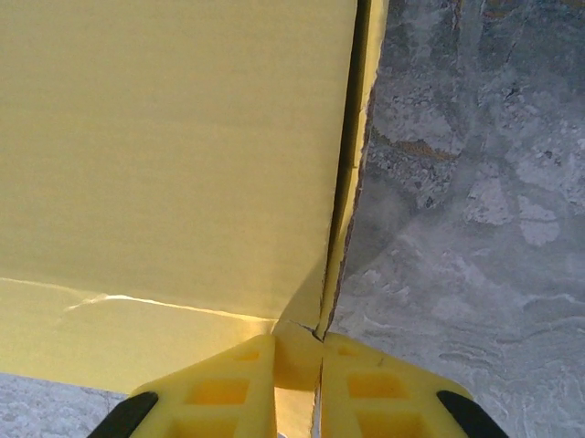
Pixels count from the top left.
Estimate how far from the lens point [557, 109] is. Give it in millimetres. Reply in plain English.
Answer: The camera sees point [557, 109] at a depth of 110 mm.
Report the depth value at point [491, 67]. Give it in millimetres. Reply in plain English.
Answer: The range from the camera to point [491, 67] is 111 mm.
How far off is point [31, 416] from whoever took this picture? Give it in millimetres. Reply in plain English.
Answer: Along the camera's viewing axis, point [31, 416] is 138 mm out.
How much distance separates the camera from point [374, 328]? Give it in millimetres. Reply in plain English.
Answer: Point [374, 328] lies at roughly 121 mm from the camera.
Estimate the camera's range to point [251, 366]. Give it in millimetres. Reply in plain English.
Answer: Seen from the camera, point [251, 366] lies at a depth of 74 mm.
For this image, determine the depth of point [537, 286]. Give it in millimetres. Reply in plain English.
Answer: The depth at point [537, 286] is 114 mm.
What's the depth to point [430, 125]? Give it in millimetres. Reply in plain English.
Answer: The camera is separated from point [430, 125] by 114 mm.
